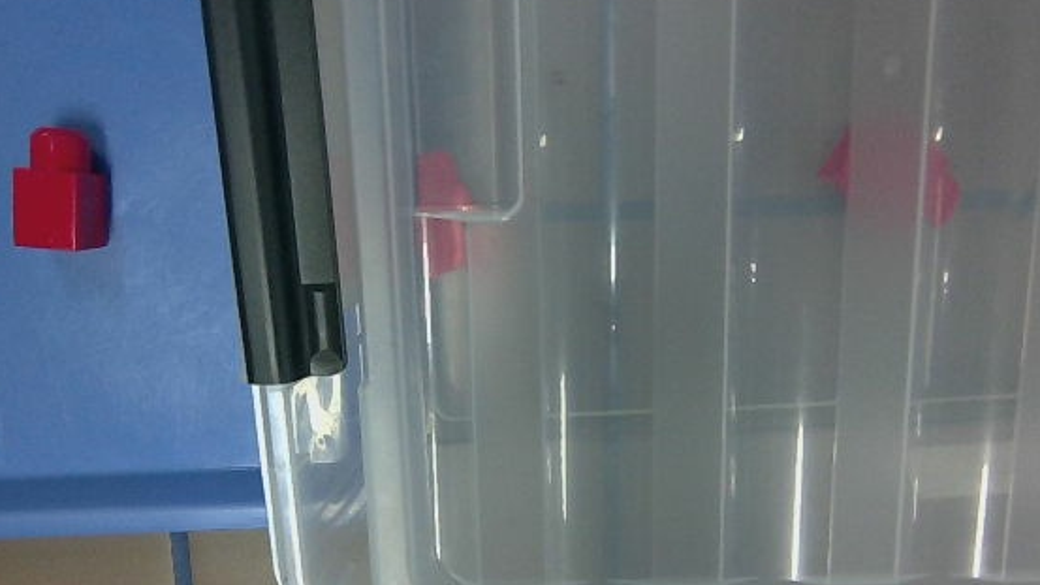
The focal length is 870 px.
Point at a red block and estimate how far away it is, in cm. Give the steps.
Position in the image: (61, 198)
Edge pixels: (61, 128), (61, 249)
Span in the image = 249 - 128 = 121 px
True span ≈ 5.9 cm
Depth = focal length * true span / span in the image = 870 * 5.9 / 121 = 42.4 cm
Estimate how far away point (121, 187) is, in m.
0.447
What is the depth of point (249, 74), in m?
0.268
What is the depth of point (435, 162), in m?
0.419
